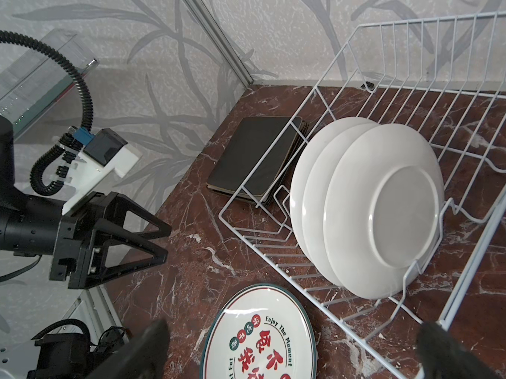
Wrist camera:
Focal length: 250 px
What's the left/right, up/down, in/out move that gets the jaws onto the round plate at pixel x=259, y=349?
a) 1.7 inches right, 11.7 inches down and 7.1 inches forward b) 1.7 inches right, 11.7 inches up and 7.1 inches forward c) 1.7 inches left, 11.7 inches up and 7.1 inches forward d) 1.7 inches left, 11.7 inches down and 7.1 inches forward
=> d) 1.7 inches left, 11.7 inches down and 7.1 inches forward
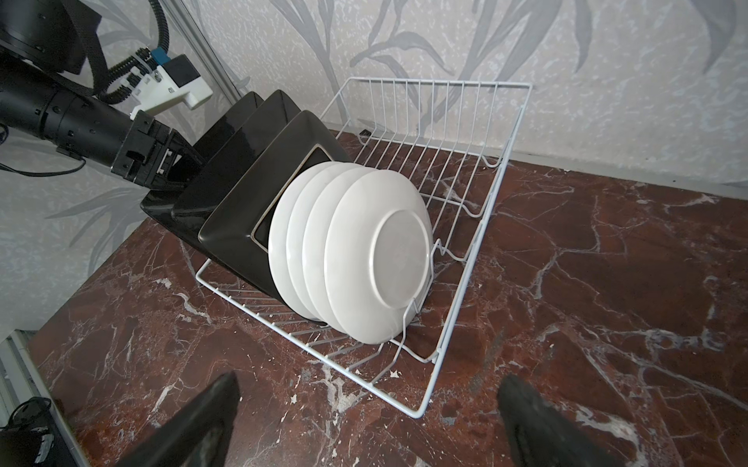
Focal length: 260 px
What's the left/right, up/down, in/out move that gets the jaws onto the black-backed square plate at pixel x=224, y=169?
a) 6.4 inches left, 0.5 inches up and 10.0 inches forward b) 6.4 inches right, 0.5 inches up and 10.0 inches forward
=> a) 6.4 inches left, 0.5 inches up and 10.0 inches forward
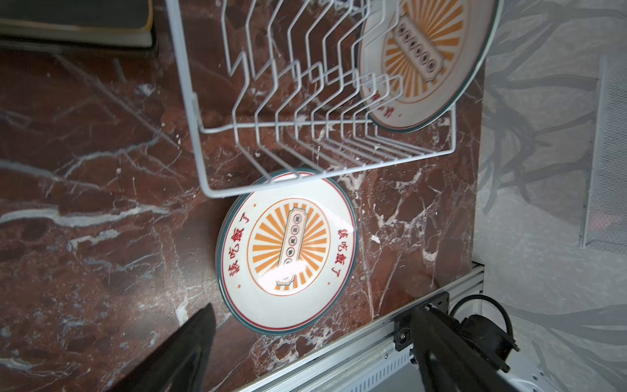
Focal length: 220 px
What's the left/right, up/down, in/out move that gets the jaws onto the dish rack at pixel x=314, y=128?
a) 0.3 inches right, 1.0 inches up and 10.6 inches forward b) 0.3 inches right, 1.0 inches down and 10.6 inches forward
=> a) 0.3 inches right, 1.0 inches up and 10.6 inches forward
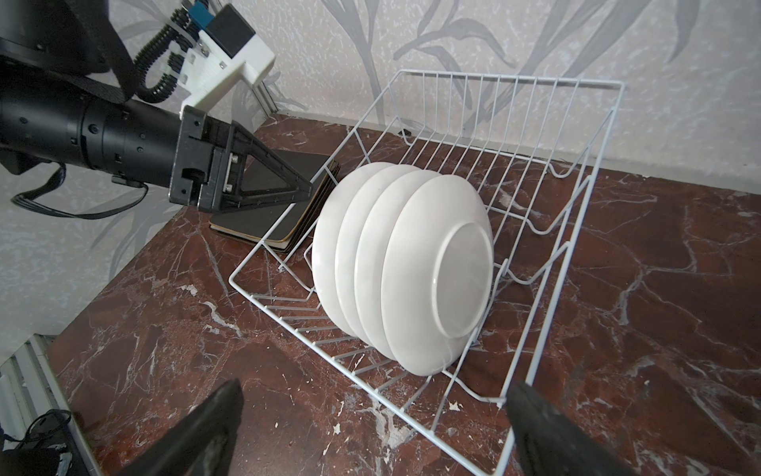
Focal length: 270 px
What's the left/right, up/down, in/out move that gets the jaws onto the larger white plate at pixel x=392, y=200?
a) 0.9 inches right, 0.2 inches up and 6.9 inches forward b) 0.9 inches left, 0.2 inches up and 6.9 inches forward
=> a) 0.9 inches right, 0.2 inches up and 6.9 inches forward
